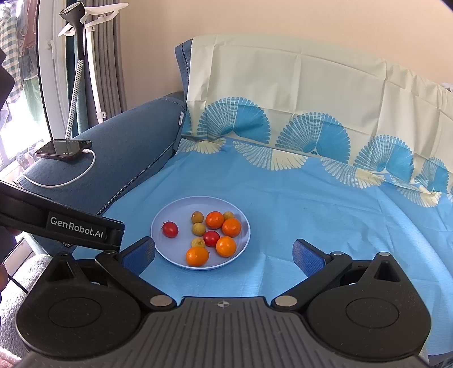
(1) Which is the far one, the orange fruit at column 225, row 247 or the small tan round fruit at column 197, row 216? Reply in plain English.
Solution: It would be the small tan round fruit.
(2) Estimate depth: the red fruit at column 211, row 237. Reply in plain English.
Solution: It's 39.0 centimeters away.
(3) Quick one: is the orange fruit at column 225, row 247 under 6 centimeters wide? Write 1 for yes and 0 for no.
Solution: 1
